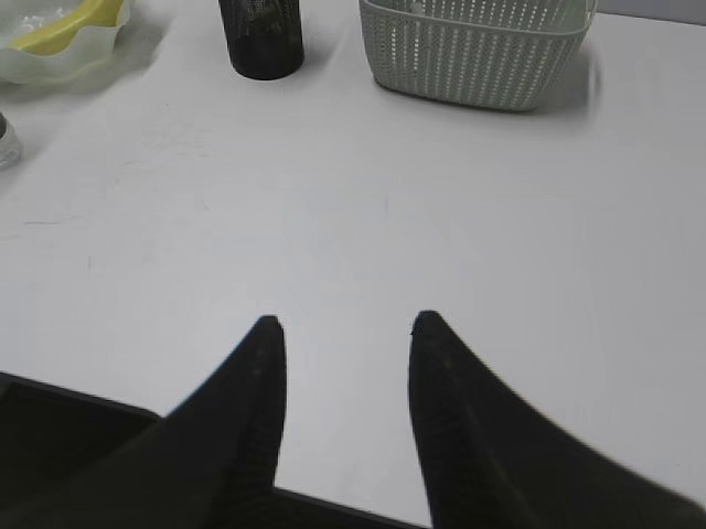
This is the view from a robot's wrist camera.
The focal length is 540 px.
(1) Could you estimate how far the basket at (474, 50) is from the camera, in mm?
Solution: around 454 millimeters
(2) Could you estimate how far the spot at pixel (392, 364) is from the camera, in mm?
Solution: around 349 millimeters
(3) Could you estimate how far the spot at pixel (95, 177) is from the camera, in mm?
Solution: around 454 millimeters
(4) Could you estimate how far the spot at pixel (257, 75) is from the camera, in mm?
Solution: around 532 millimeters
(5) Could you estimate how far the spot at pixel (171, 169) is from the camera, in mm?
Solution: around 459 millimeters
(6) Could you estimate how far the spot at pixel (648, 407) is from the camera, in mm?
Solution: around 330 millimeters
